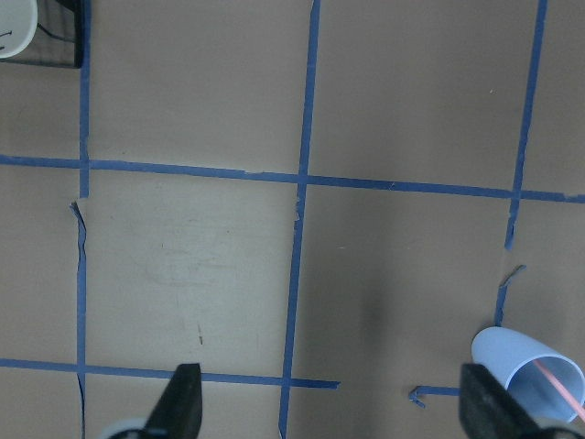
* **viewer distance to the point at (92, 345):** 488 mm
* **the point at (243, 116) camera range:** 460 mm
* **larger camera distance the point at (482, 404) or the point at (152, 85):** the point at (152, 85)
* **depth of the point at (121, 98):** 456 mm
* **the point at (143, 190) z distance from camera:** 468 mm
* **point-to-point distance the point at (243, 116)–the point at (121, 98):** 132 mm
